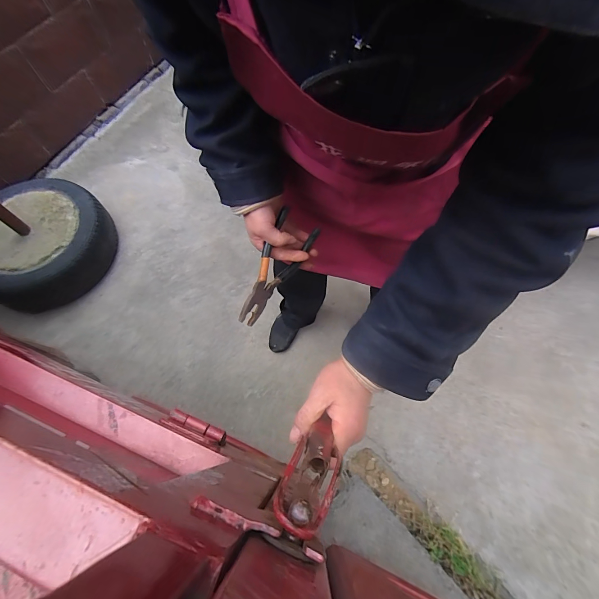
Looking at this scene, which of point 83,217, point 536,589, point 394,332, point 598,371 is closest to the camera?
point 394,332

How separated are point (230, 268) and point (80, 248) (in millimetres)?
607

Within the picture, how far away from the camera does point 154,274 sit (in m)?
1.424

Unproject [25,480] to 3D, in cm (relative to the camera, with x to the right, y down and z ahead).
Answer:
(-12.7, 8.4, 14.6)

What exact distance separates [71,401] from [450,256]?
497 mm

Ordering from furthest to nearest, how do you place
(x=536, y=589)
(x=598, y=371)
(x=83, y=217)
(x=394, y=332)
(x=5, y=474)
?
(x=83, y=217)
(x=598, y=371)
(x=536, y=589)
(x=394, y=332)
(x=5, y=474)

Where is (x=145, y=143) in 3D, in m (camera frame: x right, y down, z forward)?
(-0.895, -0.906, 1.840)

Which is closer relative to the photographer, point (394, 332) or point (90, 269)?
point (394, 332)

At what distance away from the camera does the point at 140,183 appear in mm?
1695

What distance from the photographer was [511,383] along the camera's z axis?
46.85 inches

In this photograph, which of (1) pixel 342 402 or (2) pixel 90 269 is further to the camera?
(2) pixel 90 269

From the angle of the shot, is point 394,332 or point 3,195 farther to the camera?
point 3,195

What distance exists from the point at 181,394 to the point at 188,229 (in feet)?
2.575

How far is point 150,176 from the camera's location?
1712mm

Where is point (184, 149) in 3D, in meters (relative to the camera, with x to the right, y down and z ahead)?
(-0.614, -0.803, 1.695)

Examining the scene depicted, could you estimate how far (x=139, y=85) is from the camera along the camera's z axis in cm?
203.8

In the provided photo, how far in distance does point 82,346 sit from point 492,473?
1.592 meters

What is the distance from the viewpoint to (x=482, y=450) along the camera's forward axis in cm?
105.1

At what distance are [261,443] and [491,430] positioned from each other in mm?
783

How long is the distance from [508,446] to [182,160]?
1.905 m

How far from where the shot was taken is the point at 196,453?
15.50 inches

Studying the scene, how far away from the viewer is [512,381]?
3.931ft

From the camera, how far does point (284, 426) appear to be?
107.2 cm
